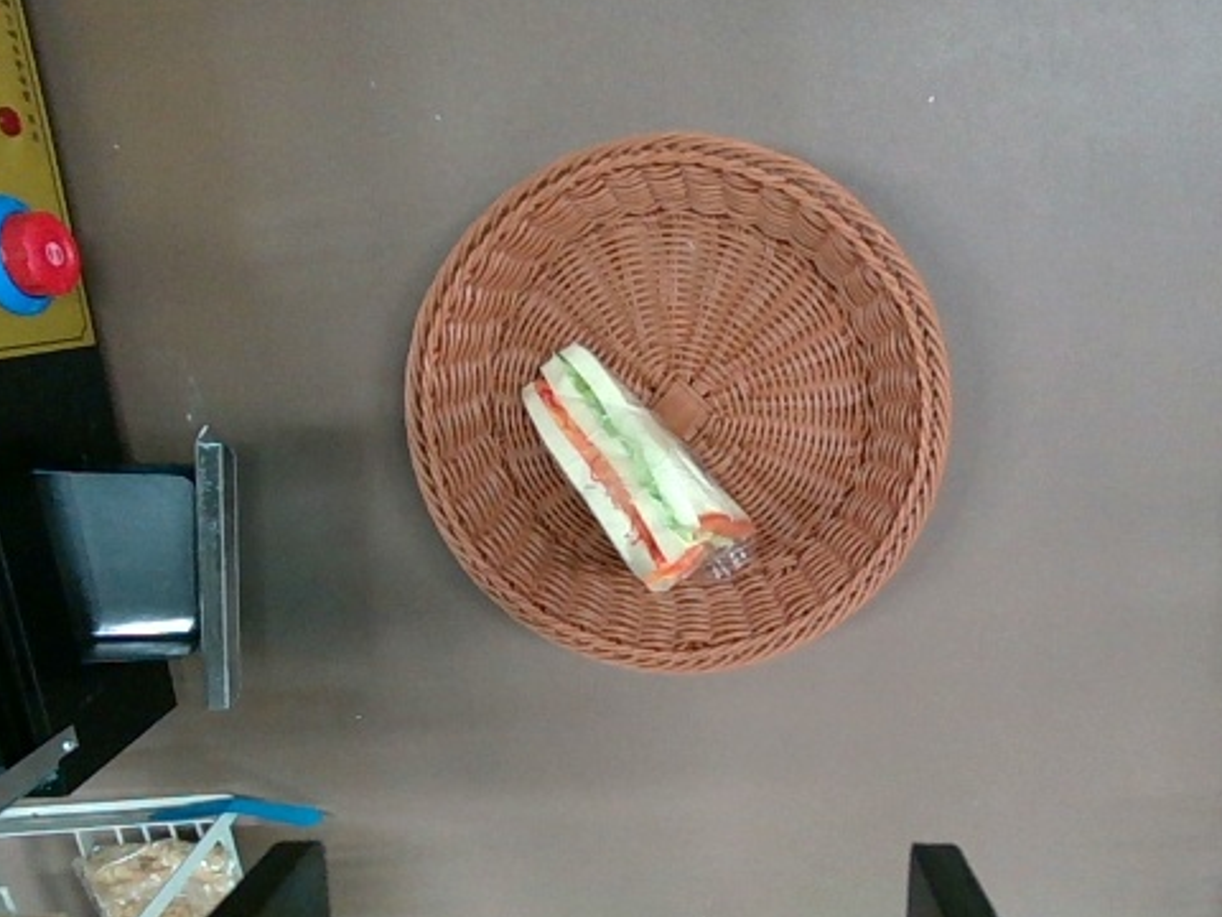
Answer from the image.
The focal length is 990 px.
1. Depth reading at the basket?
The basket sits about 0.550 m away.
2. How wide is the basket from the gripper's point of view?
Approximately 0.294 m.
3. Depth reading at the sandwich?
About 0.509 m from the camera.
